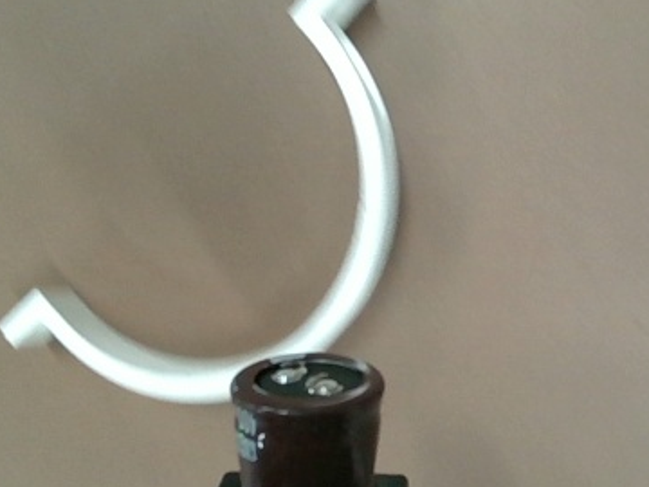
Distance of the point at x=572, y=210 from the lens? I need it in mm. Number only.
245
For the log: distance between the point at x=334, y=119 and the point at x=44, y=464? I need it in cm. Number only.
20.4
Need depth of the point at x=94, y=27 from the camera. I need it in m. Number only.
0.290
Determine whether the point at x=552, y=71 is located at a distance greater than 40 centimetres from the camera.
no
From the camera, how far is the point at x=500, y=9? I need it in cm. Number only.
24.5
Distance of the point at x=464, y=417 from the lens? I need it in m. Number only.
0.262
